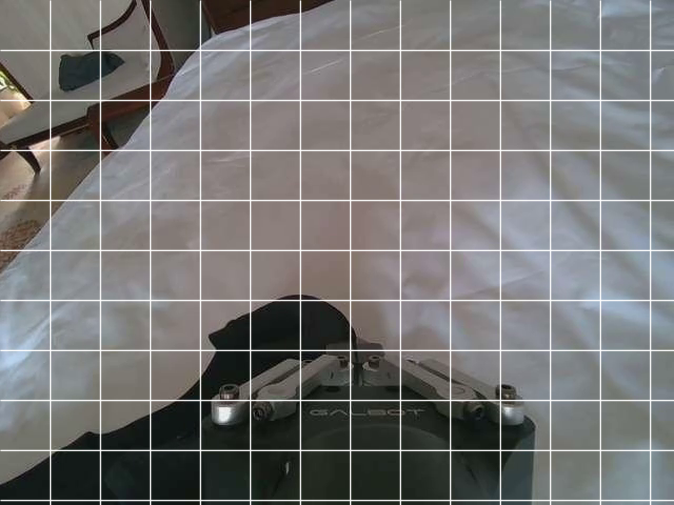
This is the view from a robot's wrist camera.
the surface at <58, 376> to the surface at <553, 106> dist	0.611 meters.
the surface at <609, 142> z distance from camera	0.402 meters.
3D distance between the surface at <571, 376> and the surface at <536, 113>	0.314 meters.
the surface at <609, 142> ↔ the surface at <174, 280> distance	0.483 meters.
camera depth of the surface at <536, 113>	0.460 meters.
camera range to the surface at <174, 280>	0.479 meters.
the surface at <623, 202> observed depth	0.345 meters.
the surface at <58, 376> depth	0.427 meters.
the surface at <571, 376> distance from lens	0.268 meters.
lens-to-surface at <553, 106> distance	0.462 meters.
